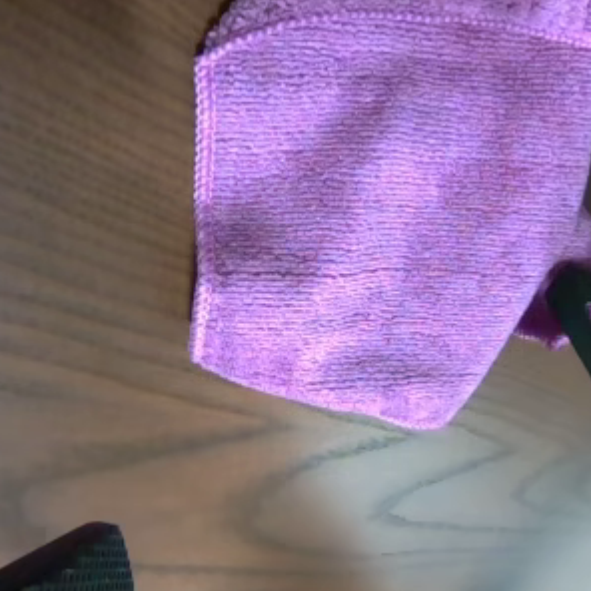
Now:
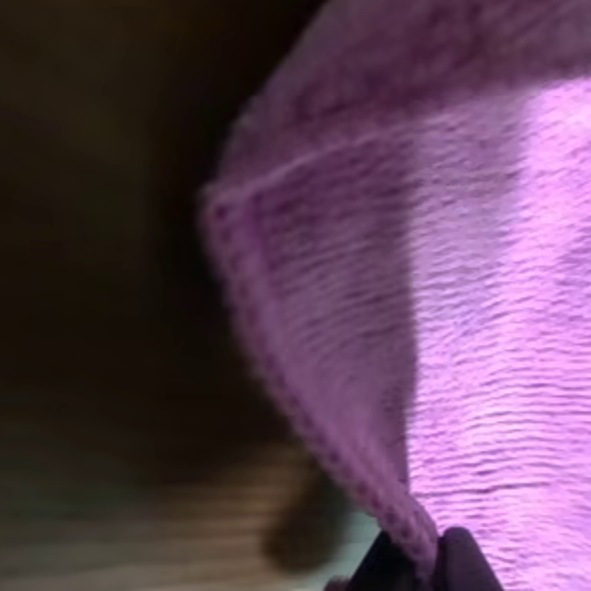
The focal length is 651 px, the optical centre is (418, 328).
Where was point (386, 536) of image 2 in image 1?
on the gripper
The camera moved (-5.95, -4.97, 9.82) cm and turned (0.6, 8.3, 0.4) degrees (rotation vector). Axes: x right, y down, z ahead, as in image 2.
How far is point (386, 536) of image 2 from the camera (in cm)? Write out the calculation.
Same point in image 1: it moves with the camera, so can't triangulate
Depth: about 8.5 cm
